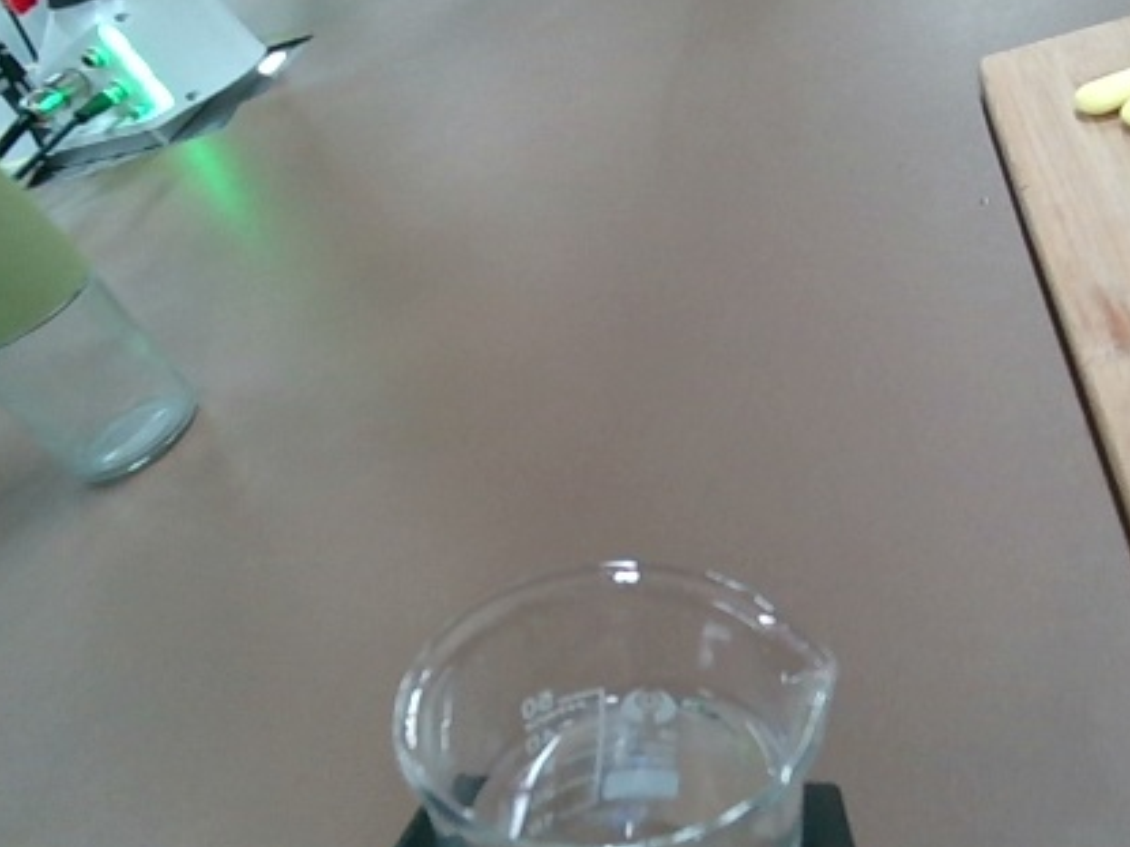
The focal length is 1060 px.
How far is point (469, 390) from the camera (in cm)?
46.5
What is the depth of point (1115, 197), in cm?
38.8
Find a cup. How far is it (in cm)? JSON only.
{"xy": [611, 725], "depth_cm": 18.7}
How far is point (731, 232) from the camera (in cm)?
49.0
